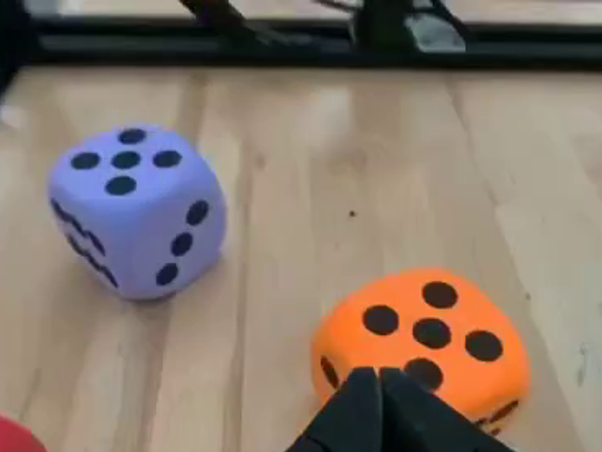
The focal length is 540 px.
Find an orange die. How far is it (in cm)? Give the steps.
Pixel: (416, 322)
Edge pixels: (323, 322), (526, 363)
Size in the image = sqrt((526 - 323)^2 + (363 - 322)^2) = 207 px
True size ≈ 9.2 cm
Depth = focal length * true size / size in the image = 540 * 9.2 / 207 = 24.0 cm
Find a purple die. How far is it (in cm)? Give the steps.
Pixel: (135, 191)
Edge pixels: (101, 135), (183, 285)
Size in the image = sqrt((183 - 101)^2 + (285 - 135)^2) = 171 px
True size ≈ 10.0 cm
Depth = focal length * true size / size in the image = 540 * 10.0 / 171 = 31.6 cm
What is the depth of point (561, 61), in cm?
54.9
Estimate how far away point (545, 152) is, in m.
0.464
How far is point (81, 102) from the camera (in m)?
0.480
